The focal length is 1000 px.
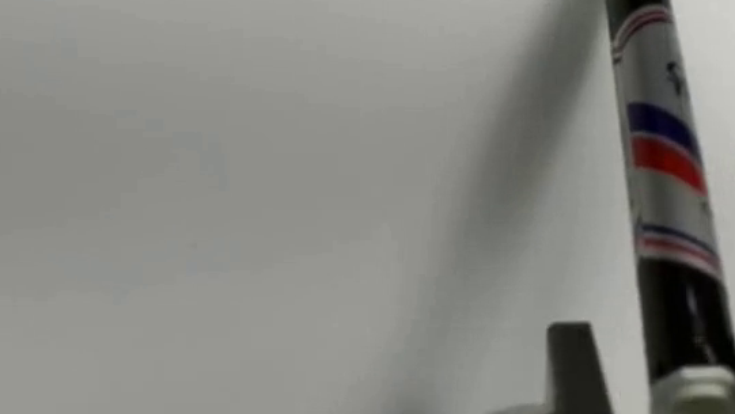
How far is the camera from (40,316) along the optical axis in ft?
0.733

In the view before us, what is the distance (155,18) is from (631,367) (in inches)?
5.39

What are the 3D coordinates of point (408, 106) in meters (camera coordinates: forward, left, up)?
(0.240, -0.010, 0.024)

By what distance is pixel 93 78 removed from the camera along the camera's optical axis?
0.770 feet

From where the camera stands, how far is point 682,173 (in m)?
0.177

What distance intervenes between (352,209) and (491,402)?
0.055 meters

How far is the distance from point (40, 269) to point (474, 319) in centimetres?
9.6

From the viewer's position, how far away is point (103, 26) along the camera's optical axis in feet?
0.779

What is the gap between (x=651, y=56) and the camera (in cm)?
20.1

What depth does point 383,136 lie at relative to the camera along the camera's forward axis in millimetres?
238

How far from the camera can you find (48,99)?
233mm

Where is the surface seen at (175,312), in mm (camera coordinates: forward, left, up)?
(226, 42, -24)

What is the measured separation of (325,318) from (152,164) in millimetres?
51

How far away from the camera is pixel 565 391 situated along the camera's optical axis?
0.455ft

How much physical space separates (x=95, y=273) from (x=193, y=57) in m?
0.054

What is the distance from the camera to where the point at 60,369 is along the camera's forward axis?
221 millimetres

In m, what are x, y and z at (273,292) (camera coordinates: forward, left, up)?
(0.228, 0.021, -0.020)
